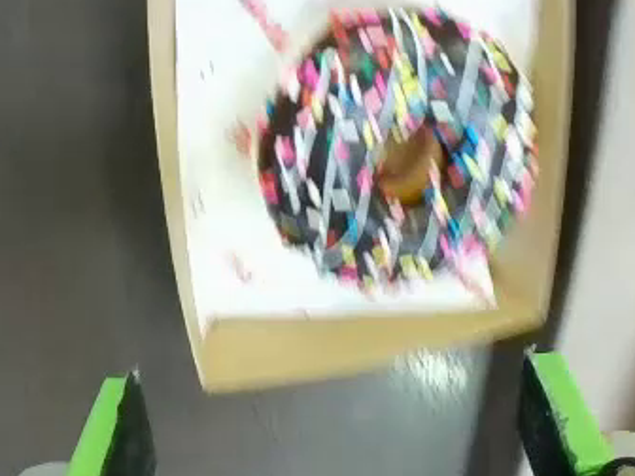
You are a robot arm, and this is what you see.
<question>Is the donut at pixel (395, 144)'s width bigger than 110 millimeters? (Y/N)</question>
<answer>N.</answer>
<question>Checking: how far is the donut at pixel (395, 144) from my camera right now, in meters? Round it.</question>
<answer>0.20</answer>
